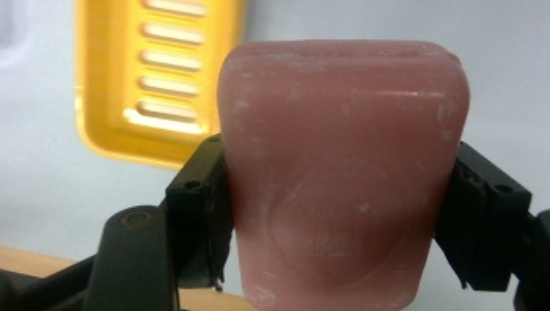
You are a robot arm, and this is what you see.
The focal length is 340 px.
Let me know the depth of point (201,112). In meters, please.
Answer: Around 0.235 m.
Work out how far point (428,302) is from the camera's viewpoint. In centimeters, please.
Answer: Around 28.4 cm.
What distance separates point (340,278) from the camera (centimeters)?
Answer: Around 8.0 cm.
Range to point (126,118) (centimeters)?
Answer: Around 23.6 cm.
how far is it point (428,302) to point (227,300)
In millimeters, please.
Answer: Around 171 mm.
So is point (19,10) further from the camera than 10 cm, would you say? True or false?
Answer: True.
